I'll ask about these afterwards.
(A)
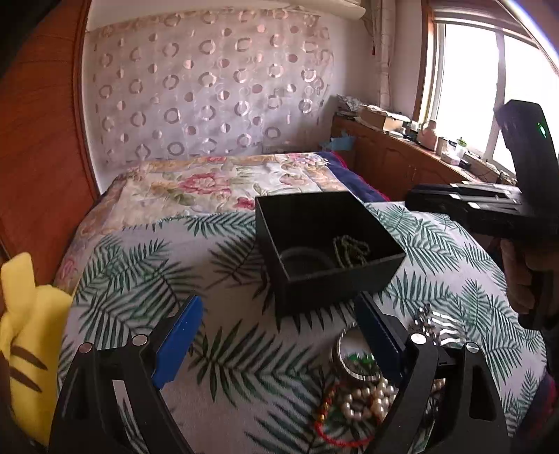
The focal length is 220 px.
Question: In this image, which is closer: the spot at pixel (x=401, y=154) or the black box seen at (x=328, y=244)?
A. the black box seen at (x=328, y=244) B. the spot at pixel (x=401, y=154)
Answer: A. the black box seen at (x=328, y=244)

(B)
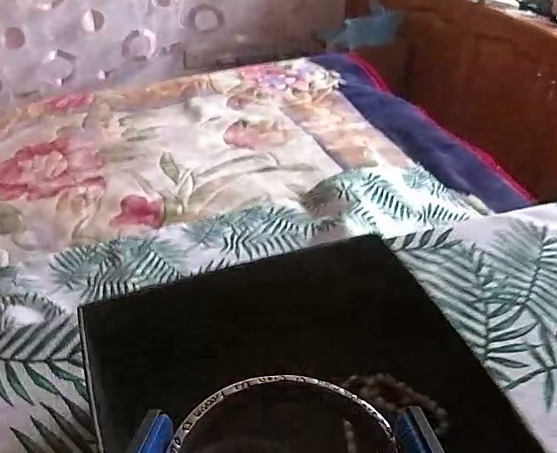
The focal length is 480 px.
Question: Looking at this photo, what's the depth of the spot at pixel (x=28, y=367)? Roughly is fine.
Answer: 0.2 metres

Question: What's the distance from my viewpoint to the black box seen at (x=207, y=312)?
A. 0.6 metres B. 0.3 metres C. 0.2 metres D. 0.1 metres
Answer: C. 0.2 metres

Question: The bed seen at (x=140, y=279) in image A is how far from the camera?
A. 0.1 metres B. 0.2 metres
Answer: B. 0.2 metres

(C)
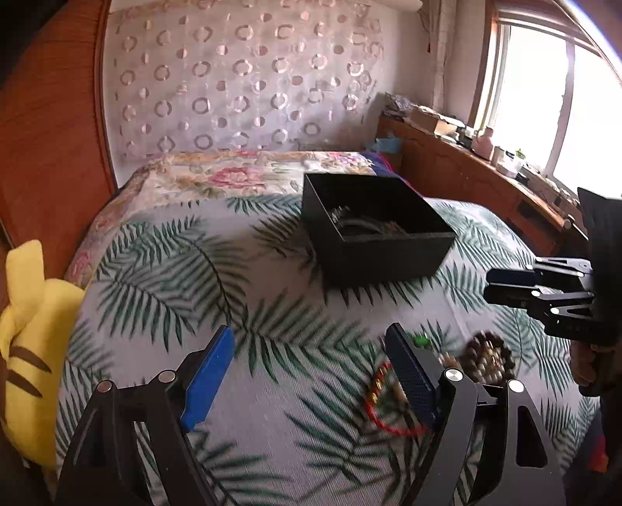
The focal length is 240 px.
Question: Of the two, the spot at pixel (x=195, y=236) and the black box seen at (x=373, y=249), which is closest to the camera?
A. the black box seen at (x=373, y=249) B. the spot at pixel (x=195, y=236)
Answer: A. the black box seen at (x=373, y=249)

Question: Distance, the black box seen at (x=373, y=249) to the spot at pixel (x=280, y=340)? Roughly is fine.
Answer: 0.1 metres

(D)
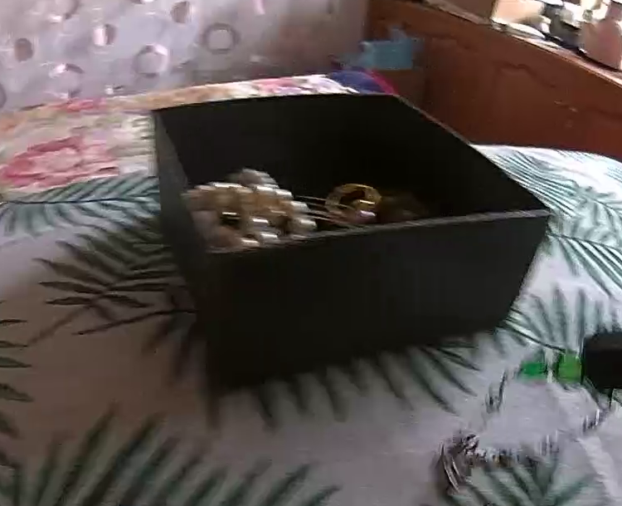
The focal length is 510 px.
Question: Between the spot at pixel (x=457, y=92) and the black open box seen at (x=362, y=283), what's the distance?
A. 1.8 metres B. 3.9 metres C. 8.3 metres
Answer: A. 1.8 metres

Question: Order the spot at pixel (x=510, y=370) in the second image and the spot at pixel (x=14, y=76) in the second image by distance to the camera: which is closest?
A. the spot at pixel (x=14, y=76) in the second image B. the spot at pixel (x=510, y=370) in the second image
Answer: B. the spot at pixel (x=510, y=370) in the second image

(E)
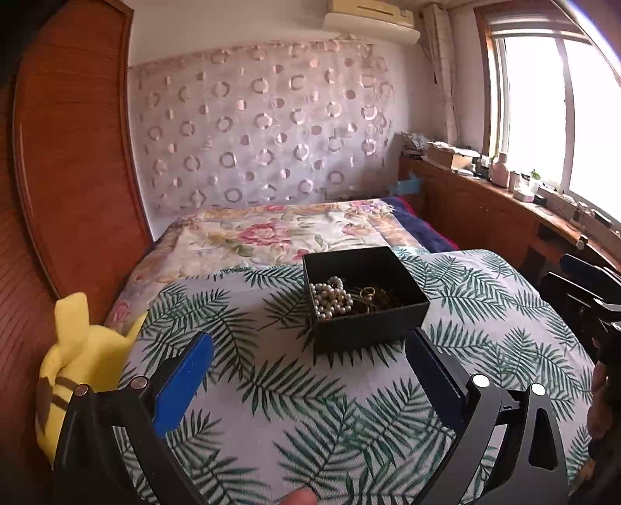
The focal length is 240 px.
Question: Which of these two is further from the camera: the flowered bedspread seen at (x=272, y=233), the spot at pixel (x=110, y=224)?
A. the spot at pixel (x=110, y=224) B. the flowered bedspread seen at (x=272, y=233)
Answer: B. the flowered bedspread seen at (x=272, y=233)

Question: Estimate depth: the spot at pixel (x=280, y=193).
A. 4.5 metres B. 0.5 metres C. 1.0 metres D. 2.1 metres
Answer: D. 2.1 metres

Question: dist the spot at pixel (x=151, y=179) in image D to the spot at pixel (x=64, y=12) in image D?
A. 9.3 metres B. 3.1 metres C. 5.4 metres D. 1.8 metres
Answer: D. 1.8 metres

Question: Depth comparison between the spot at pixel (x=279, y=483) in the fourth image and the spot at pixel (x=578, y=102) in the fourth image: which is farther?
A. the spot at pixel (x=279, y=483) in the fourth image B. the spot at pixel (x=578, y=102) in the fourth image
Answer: B. the spot at pixel (x=578, y=102) in the fourth image

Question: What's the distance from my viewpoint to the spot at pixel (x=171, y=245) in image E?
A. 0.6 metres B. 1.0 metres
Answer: B. 1.0 metres

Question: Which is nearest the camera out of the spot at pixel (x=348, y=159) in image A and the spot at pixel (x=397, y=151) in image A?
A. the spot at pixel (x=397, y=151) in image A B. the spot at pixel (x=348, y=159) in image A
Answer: A. the spot at pixel (x=397, y=151) in image A

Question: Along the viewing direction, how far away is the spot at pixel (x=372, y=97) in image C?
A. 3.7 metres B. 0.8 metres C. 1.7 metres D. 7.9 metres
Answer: C. 1.7 metres

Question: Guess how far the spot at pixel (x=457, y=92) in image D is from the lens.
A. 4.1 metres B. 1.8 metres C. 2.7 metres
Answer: B. 1.8 metres

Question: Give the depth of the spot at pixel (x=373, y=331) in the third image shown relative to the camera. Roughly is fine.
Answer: 0.2 metres

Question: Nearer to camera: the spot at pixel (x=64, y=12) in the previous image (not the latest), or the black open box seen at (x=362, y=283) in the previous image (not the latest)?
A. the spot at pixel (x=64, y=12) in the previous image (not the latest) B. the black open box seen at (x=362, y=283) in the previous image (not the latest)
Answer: B. the black open box seen at (x=362, y=283) in the previous image (not the latest)

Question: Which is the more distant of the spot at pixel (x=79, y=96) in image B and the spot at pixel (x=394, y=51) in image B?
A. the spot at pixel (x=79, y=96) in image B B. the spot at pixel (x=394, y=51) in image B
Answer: B. the spot at pixel (x=394, y=51) in image B

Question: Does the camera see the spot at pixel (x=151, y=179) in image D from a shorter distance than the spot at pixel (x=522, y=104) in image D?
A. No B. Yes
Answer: B. Yes

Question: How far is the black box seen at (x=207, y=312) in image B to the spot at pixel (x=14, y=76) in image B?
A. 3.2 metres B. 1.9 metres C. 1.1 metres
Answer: B. 1.9 metres

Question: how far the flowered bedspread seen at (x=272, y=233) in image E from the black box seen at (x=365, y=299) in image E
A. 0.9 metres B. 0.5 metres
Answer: A. 0.9 metres

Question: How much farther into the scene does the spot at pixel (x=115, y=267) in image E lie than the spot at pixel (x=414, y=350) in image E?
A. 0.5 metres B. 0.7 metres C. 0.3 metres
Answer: B. 0.7 metres

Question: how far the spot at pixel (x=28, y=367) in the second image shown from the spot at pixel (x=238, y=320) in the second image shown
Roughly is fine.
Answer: 0.1 metres

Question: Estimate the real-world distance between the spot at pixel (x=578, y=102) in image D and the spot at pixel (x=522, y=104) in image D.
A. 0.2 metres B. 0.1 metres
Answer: A. 0.2 metres

